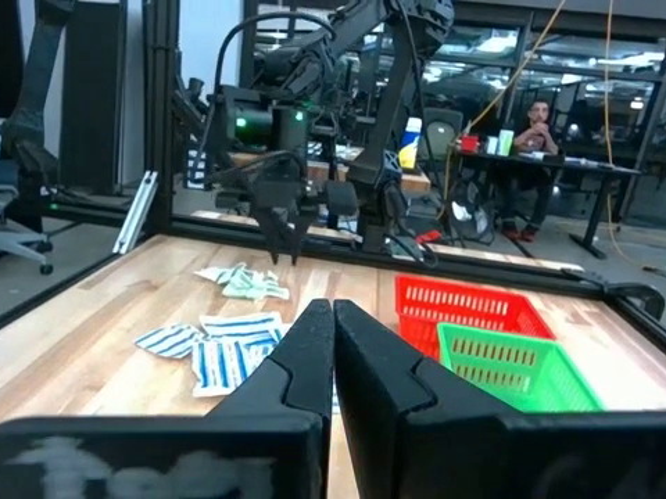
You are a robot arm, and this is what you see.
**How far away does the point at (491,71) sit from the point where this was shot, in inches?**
149.9 in.

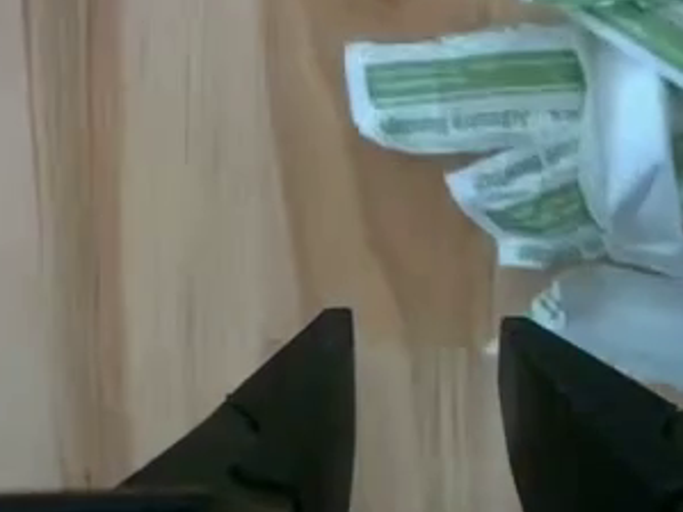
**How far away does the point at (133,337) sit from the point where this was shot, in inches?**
5.8 in.

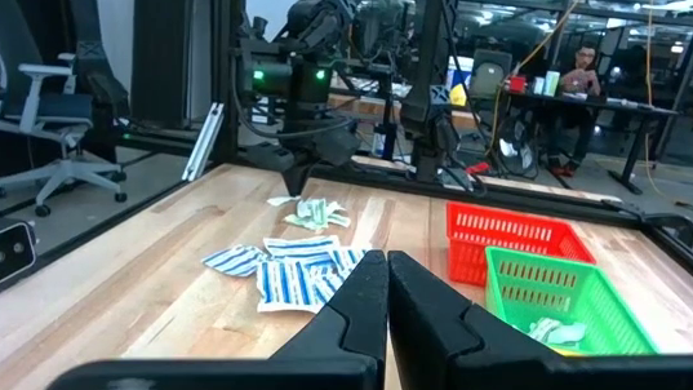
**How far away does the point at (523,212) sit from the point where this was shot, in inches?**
28.0 in.

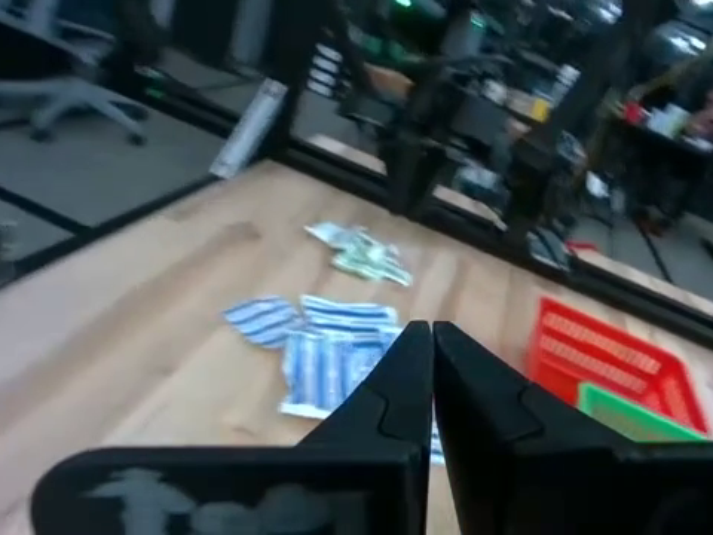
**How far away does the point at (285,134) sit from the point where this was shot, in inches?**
27.0 in.

